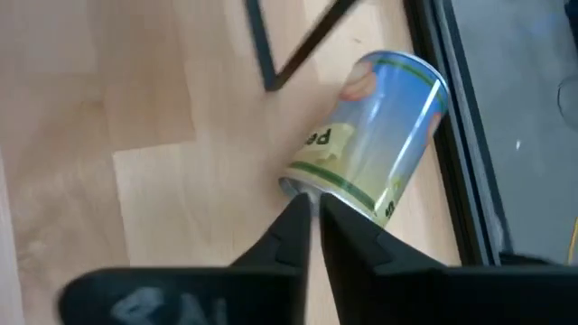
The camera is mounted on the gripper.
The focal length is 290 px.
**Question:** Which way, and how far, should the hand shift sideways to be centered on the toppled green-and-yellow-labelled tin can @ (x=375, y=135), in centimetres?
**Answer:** right by 4.0 cm

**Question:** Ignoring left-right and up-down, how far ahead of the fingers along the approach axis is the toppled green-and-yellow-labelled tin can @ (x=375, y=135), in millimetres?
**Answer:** approx. 67 mm

